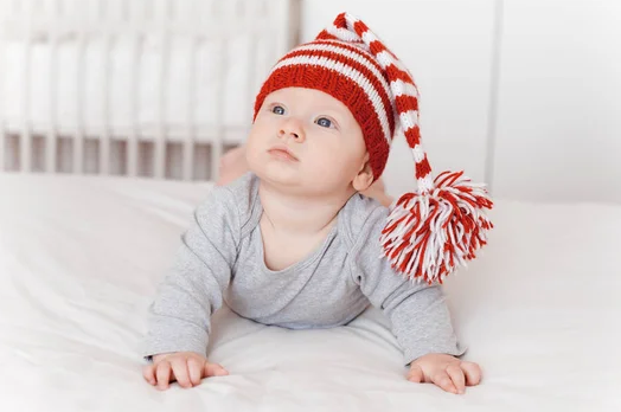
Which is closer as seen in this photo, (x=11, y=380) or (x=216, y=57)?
(x=11, y=380)

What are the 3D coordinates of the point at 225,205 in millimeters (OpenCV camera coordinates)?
(-108, -1, 1076)

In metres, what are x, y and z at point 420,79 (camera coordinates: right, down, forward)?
(0.34, -0.39, 2.58)

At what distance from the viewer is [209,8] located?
2.88 metres

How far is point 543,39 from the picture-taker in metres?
2.49

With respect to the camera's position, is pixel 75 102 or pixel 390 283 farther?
pixel 75 102

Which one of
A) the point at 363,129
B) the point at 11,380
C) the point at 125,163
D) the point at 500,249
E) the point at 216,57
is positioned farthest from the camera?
the point at 125,163

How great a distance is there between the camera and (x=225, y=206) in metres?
1.08

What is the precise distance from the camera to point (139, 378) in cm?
88

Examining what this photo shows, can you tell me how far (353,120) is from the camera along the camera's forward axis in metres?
1.02

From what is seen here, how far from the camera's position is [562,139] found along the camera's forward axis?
2.47 meters

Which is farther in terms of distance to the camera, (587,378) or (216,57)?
(216,57)

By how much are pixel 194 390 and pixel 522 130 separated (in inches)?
74.6

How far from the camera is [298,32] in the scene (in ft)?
9.45

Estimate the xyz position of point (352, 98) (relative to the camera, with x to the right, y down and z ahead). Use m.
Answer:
(0.05, -0.13, 1.00)

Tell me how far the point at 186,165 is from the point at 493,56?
994 millimetres

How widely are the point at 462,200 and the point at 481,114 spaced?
1647 mm

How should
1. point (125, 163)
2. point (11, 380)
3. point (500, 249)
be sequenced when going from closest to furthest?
point (11, 380) → point (500, 249) → point (125, 163)

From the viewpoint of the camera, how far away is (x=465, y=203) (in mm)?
990

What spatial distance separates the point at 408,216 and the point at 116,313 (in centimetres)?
39

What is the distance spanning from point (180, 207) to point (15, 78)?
134 cm

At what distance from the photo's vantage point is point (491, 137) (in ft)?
8.46

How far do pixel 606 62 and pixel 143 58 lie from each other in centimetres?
134
